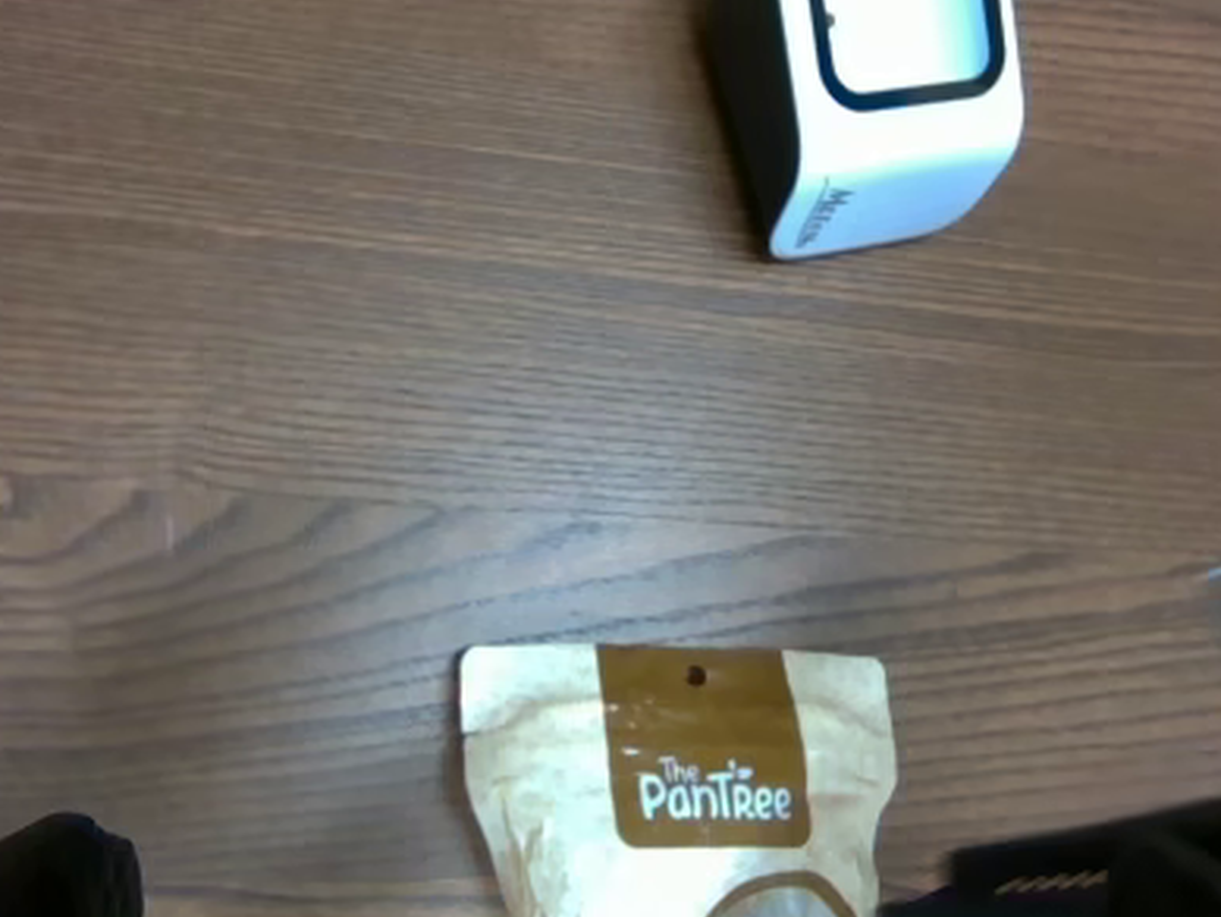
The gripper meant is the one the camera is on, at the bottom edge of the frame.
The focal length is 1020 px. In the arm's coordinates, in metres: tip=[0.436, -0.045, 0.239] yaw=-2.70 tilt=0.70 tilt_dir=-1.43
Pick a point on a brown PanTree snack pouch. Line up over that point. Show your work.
Brown PanTree snack pouch: at (679, 767)
Spot straight below the gripper: (420, 770)
Gap right in the picture ≈ 0.077 m
Gap up in the picture ≈ 0.002 m
Picture right, in the arm's axes = (cos(yaw), sin(yaw)) = (cos(-2.70), sin(-2.70)) = (-0.904, -0.427)
Picture up, in the arm's axes = (-sin(yaw), cos(yaw)) = (0.427, -0.904)
Move = gap right · picture right + gap up · picture up = 0.077 · (-0.904, -0.427) + 0.002 · (0.427, -0.904) = (-0.069, -0.035) m
New position = tip + move = (0.436, -0.045) + (-0.069, -0.035) = (0.367, -0.080) m
Distance to move = √((-0.069)² + (-0.035)²) = 0.077 m
Already lined up (within 0.02 m)? 0.077 ≥ 0.02, so no
